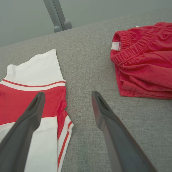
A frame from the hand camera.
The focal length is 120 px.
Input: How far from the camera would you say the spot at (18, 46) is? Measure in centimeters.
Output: 35.3
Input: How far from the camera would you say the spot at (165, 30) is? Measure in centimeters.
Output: 19.1
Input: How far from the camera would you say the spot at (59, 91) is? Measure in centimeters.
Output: 19.8
